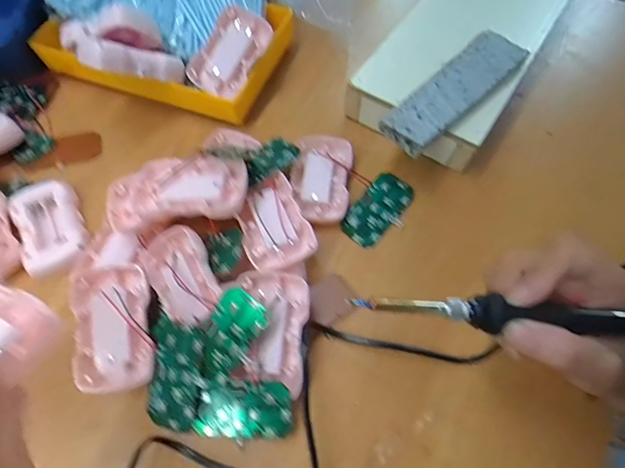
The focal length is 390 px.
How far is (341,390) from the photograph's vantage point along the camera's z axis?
28.8 centimetres

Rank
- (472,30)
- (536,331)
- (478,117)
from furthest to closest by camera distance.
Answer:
(472,30) > (478,117) > (536,331)

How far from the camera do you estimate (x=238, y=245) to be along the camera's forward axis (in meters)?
0.295

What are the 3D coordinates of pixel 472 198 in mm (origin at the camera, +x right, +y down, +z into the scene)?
(156, -35, 375)

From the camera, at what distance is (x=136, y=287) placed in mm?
299

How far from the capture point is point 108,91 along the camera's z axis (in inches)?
16.73

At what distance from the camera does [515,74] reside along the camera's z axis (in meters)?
0.351

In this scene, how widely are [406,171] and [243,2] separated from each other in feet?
0.804

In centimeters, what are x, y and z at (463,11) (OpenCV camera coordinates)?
(21.6, -31.9, 55.2)

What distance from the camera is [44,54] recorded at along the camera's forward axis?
41.5cm

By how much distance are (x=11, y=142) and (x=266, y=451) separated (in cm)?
37.4

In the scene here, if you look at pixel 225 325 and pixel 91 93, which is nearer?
pixel 225 325

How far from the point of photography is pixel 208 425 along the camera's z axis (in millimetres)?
271

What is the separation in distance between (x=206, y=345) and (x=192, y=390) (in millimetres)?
32

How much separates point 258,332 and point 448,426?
152 millimetres

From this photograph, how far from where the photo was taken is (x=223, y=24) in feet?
1.241

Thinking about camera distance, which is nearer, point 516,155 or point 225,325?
point 225,325

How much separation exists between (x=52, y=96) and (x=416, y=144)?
0.394 metres

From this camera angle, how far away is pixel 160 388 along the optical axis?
27.8 cm

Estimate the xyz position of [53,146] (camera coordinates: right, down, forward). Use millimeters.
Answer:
(-262, -88, 390)

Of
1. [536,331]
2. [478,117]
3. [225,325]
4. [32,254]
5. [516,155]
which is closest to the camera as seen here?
[536,331]

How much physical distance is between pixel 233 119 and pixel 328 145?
10.2 cm

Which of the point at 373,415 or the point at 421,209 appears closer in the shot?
the point at 373,415
